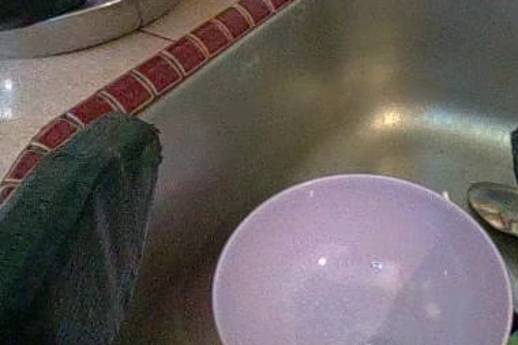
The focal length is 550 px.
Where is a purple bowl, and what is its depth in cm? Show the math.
Position in the image: (363, 299)
Endpoints: (213, 302), (511, 302)
Apparent span = 511 - 213 = 298 px
Real span: about 14.2 cm
Depth = focal length * real span / apparent span = 550 * 14.2 / 298 = 26.2 cm
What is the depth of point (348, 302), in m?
0.278
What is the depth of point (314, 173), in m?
0.360
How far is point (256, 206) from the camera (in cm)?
32.8
